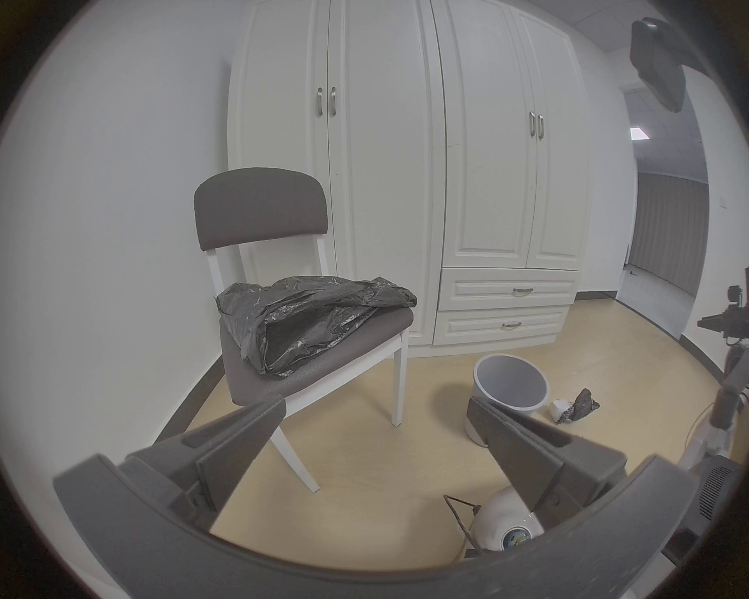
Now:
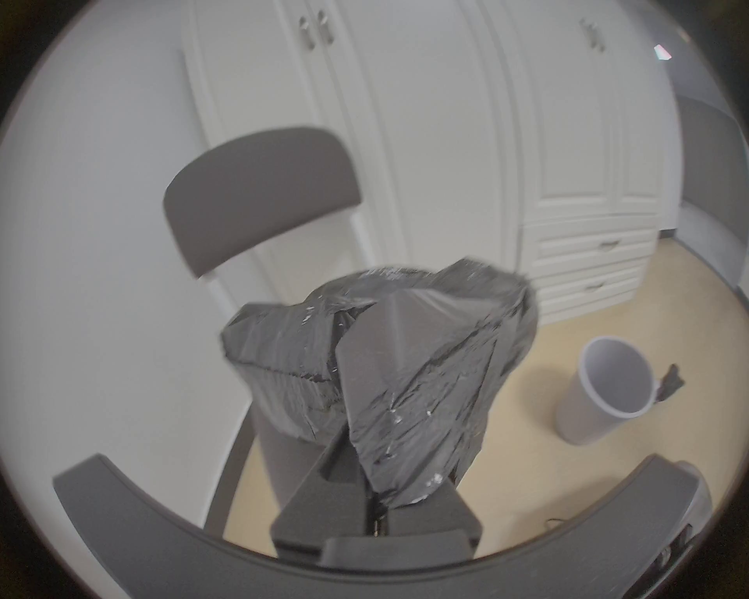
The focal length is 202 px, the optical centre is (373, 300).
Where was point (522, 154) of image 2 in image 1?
[448, 216]
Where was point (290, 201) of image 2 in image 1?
[279, 219]
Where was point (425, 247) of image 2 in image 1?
[367, 273]
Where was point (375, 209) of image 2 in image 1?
[336, 239]
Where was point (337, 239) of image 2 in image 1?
[304, 255]
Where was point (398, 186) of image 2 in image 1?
[355, 226]
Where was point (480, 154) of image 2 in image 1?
[416, 213]
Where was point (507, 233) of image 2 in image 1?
[430, 272]
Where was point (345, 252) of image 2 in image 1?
[309, 264]
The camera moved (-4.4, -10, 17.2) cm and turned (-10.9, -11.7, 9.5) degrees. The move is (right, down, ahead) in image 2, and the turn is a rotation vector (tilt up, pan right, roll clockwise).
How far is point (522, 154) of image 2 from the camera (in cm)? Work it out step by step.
In image 1: (448, 216)
Lens distortion: too large to triangulate
Depth by eye ~ 36.3 cm
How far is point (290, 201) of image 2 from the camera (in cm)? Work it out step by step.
In image 1: (279, 219)
Lens distortion: too large to triangulate
Depth by eye ~ 34.7 cm
